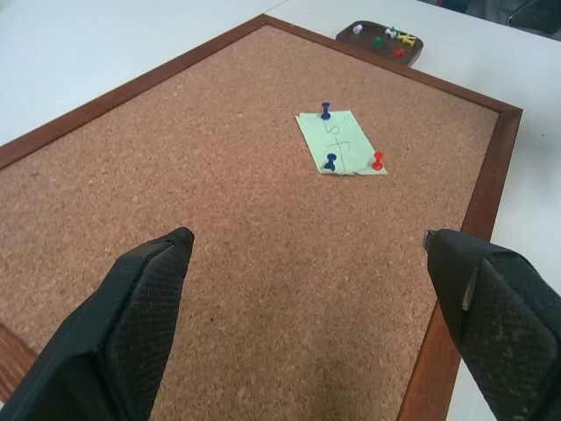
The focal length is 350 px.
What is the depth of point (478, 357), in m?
0.074
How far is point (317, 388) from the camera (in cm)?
15.0
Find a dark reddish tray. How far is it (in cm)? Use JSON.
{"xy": [363, 39], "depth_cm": 39.6}
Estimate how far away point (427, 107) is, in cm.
30.8
